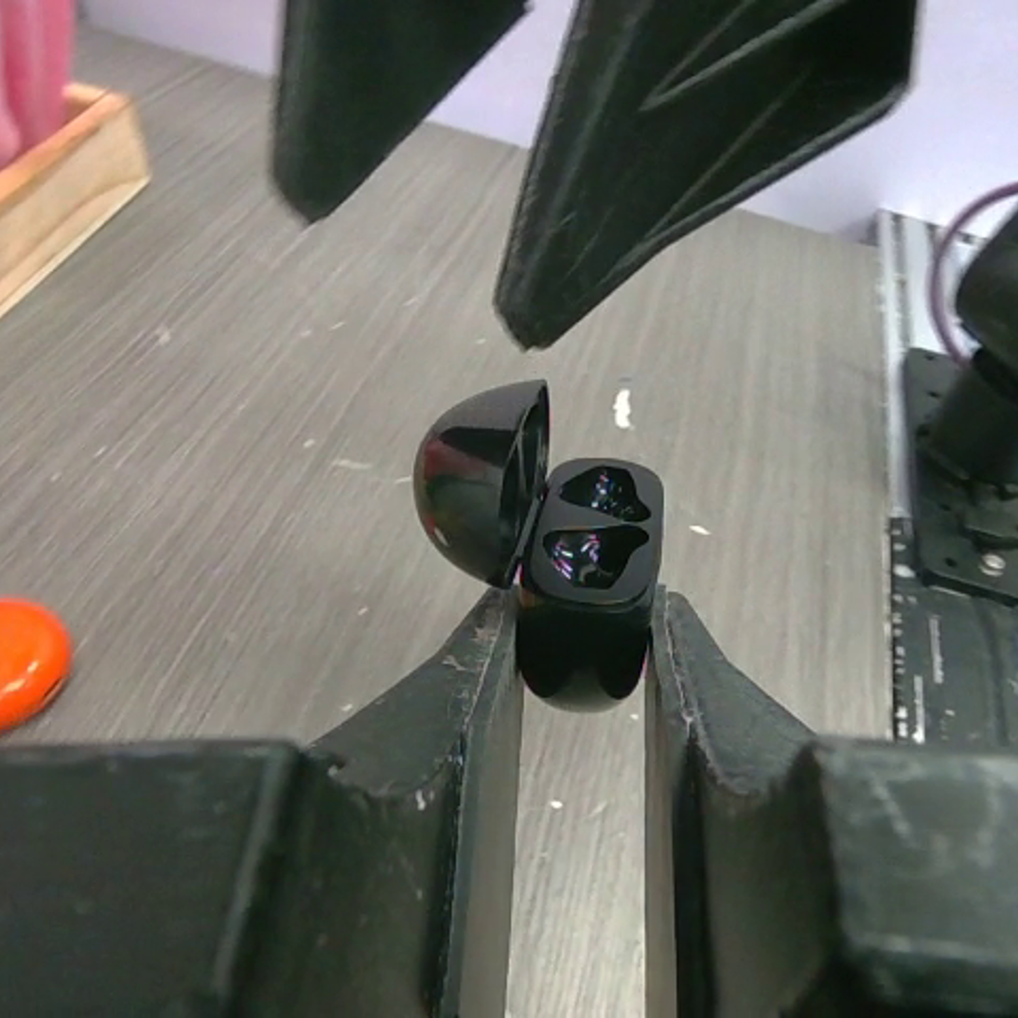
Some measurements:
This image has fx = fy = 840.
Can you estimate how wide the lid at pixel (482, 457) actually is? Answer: Probably around 0.020m.
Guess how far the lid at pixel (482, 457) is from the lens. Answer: It's roughly 0.120m from the lens.
